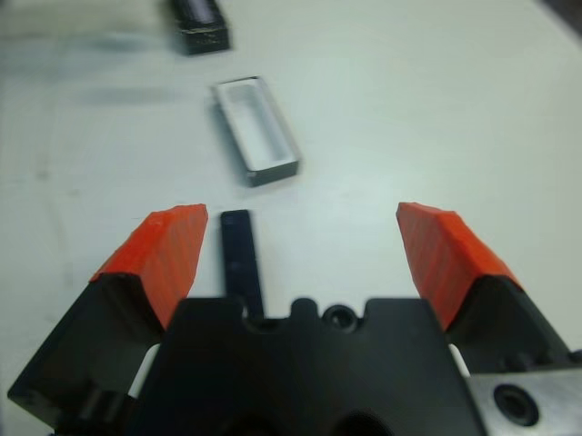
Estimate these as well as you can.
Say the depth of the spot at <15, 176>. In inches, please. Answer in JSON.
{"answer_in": 8.8}
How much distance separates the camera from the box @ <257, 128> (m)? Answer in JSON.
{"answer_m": 0.260}
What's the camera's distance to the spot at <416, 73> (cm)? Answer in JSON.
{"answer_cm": 31.6}
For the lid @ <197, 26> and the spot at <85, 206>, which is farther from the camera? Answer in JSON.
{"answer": "lid @ <197, 26>"}
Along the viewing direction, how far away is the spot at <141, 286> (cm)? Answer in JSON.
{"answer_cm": 7.2}
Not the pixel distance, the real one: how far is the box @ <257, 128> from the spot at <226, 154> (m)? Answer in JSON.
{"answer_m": 0.040}
